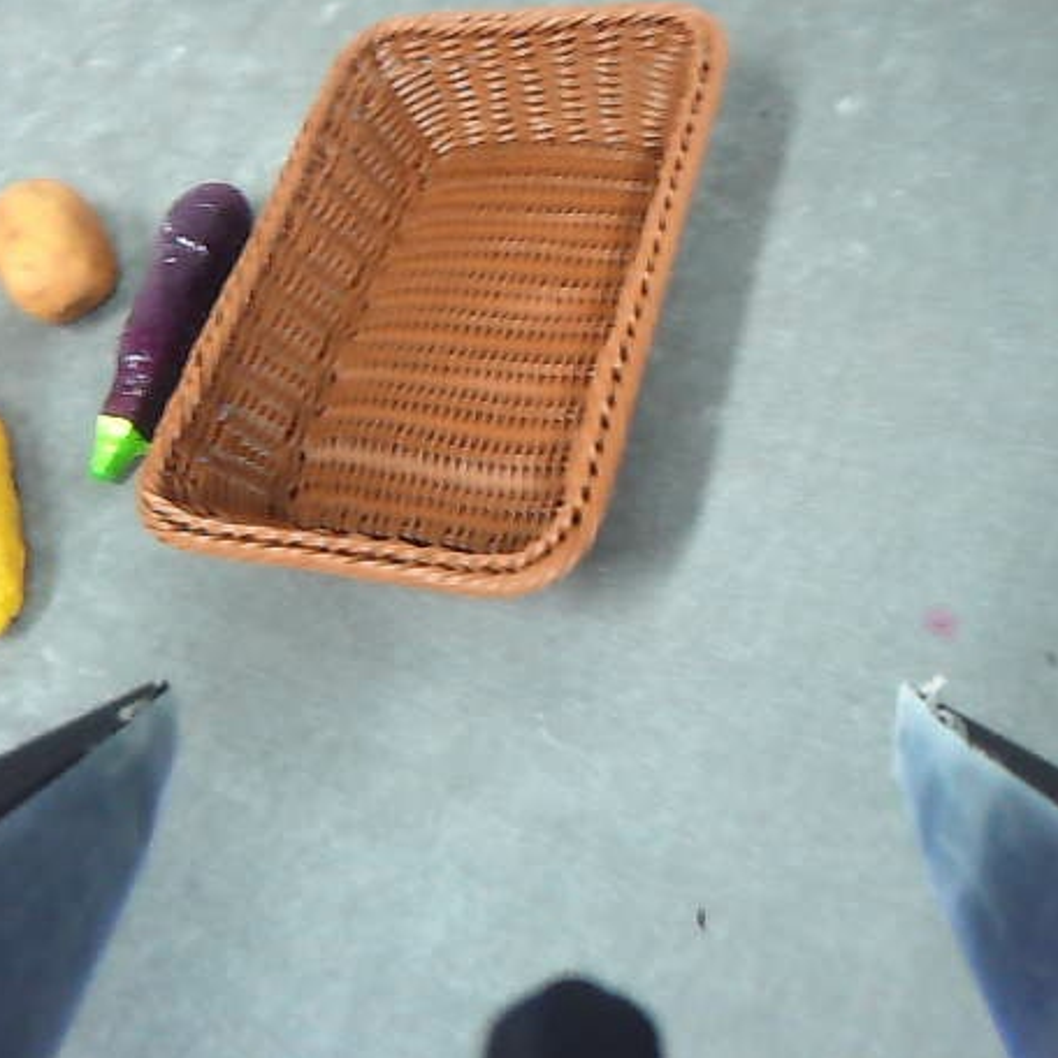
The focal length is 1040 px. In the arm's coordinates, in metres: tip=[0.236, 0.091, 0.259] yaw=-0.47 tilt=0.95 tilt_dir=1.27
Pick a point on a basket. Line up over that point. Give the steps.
Basket: pixel (451, 293)
Where the gripper would land: (729, 989)
Offset right in the picture ~ -0.107 m
Offset up in the picture ~ 0.306 m
Picture right, in the arm's axes = (cos(yaw), sin(yaw)) = (cos(-0.47), sin(-0.47)) = (0.892, -0.453)
Picture up, in the arm's axes = (-sin(yaw), cos(yaw)) = (0.453, 0.892)
Move = offset right * picture right + offset up * picture up = -0.107 * (0.892, -0.453) + 0.306 * (0.453, 0.892) = (0.043, 0.321) m
Target = tip + move = (0.236, 0.091) + (0.043, 0.321) = (0.279, 0.412) m
Length of the move = sqrt(0.043**2 + 0.321**2) = 0.324 m
Lined up before moving (within 0.02 m)? 0.324 >= 0.02, so no
